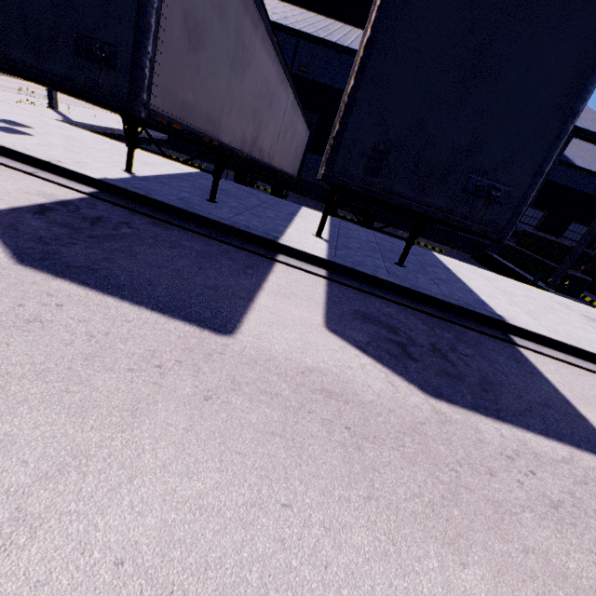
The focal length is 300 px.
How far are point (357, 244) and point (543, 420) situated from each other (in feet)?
18.2

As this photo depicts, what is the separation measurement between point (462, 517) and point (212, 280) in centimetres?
384

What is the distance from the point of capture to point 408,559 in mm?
1930

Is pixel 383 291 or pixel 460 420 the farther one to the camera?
pixel 383 291

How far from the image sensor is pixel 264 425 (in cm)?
249

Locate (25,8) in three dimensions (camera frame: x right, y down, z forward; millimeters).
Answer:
(-3192, -3389, 3492)

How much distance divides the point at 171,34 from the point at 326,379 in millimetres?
4670

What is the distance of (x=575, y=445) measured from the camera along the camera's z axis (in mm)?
3578

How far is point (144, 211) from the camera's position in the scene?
233 inches

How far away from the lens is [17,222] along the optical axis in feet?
13.7

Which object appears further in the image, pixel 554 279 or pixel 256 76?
pixel 554 279

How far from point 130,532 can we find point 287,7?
19.3 metres

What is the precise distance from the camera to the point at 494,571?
6.64 ft

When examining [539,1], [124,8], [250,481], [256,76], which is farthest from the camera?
[256,76]

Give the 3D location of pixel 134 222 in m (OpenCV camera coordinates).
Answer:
(-3.01, -1.40, 5.48)

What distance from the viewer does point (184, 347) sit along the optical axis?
3006 millimetres

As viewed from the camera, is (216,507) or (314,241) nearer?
(216,507)

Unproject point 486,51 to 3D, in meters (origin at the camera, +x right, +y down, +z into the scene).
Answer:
(2.08, -2.72, 3.29)

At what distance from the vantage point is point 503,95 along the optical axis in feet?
11.1

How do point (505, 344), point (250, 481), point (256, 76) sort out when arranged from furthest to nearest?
1. point (256, 76)
2. point (505, 344)
3. point (250, 481)

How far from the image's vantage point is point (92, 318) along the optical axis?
2.98 metres

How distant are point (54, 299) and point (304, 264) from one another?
4.10 meters

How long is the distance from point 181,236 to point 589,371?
8326 mm
